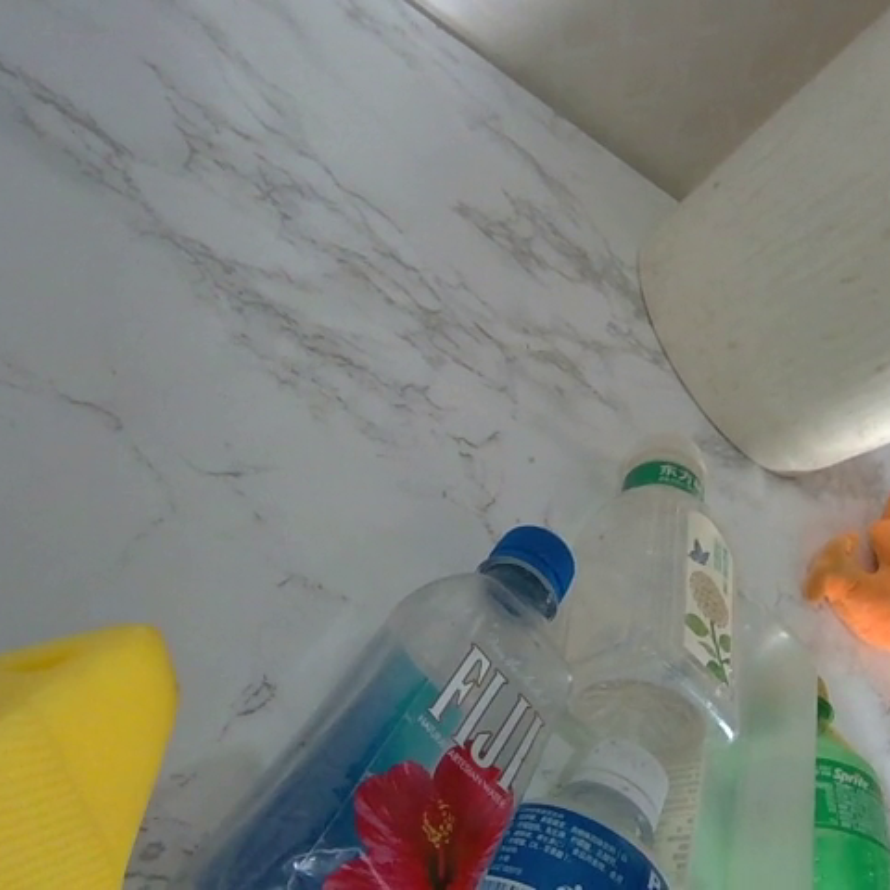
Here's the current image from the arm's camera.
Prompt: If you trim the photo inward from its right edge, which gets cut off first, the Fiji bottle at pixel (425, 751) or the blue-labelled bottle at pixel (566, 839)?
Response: The blue-labelled bottle

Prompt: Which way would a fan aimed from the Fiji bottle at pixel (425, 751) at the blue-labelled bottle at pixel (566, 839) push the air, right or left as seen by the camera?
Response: Right

